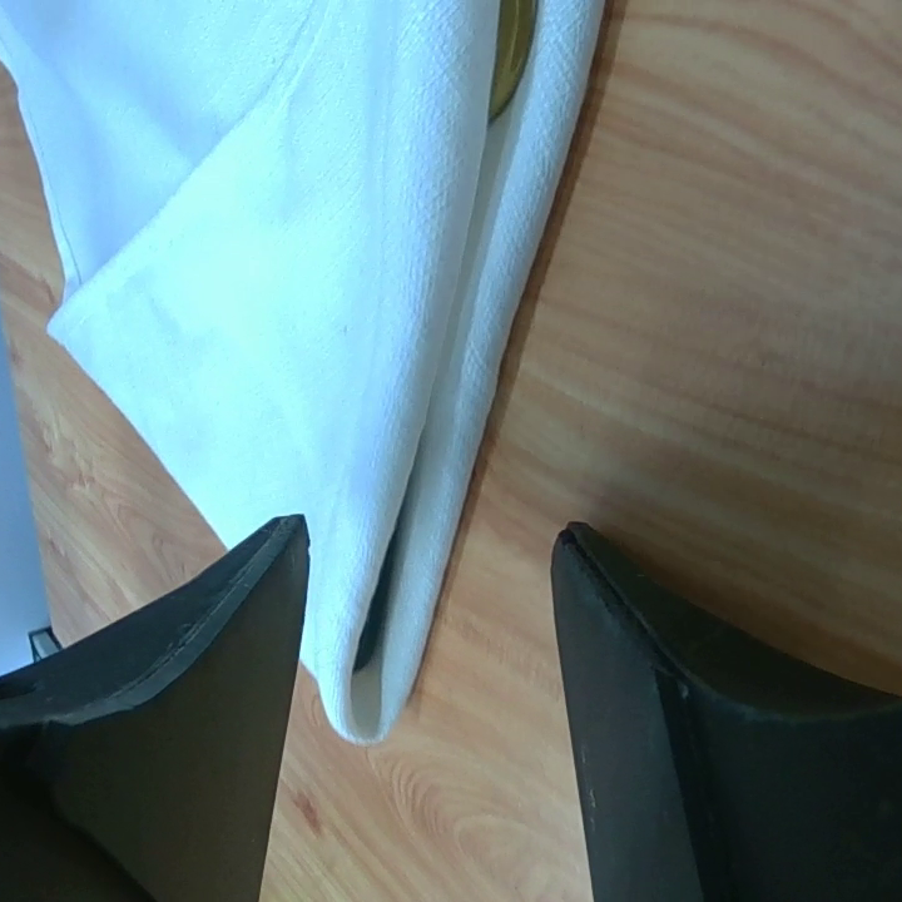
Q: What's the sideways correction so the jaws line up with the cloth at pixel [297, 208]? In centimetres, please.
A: Left: 3.2 cm.
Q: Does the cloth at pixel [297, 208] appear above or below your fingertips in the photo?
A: Above.
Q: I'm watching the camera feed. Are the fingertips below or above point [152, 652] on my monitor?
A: Above.
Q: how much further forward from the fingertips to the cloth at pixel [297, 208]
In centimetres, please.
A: Approximately 8.7 cm.
